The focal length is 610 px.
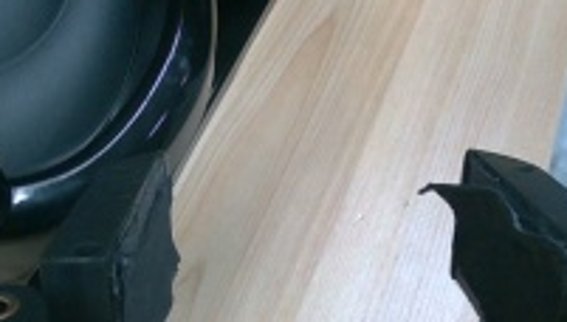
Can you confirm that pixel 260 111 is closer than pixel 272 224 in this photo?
No

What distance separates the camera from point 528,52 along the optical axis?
31.8 cm

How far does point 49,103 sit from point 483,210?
10.1 centimetres

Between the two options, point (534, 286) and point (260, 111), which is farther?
point (260, 111)

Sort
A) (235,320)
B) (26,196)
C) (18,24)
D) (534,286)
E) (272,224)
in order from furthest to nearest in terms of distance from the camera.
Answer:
(272,224)
(235,320)
(18,24)
(26,196)
(534,286)

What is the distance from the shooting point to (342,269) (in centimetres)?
24.5

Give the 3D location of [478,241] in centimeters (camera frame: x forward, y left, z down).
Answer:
(10.4, -3.3, 1.4)

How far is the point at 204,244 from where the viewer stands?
0.241m

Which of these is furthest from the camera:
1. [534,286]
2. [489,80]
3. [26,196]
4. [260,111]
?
[489,80]

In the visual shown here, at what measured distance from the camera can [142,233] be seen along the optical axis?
9.0cm

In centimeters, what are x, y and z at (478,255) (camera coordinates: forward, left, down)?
(10.4, -3.3, 1.6)

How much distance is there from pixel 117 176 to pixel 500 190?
6.3cm

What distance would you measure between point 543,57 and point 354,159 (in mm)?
123

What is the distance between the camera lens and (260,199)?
254 mm

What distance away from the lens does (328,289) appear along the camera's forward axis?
0.787 feet

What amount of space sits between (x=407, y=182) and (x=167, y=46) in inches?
5.96

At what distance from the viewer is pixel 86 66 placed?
151 millimetres

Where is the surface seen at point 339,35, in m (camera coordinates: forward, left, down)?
(0.303, -0.027, -0.060)

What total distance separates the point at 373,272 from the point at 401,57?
0.112 m

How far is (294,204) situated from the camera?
25.5cm

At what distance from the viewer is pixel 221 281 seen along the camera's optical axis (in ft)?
0.769

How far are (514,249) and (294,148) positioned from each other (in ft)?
0.592

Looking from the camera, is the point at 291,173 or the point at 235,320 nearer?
the point at 235,320
